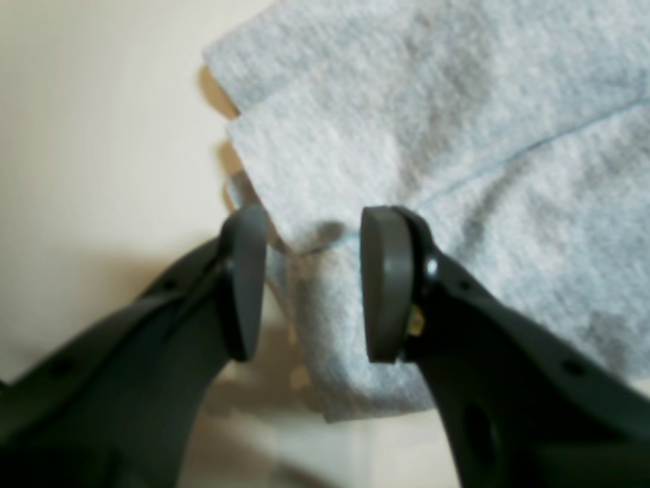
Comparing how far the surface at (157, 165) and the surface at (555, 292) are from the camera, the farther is the surface at (157, 165).
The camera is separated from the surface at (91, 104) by 21.0 cm.
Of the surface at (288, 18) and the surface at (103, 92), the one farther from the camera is the surface at (103, 92).
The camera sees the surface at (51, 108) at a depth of 22.2 cm.
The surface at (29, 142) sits 23.5 cm from the camera.
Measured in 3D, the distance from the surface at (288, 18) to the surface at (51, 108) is 16.2 cm.
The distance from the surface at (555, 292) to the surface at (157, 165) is 20.3 cm.
